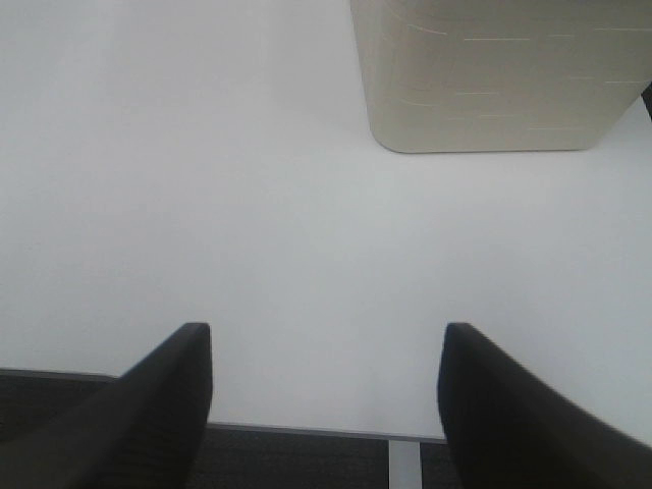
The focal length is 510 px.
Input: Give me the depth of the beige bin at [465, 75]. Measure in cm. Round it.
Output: Its depth is about 37 cm.
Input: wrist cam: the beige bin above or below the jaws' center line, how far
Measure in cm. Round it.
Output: Just 4 cm up.
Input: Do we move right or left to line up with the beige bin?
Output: Hmm, right.
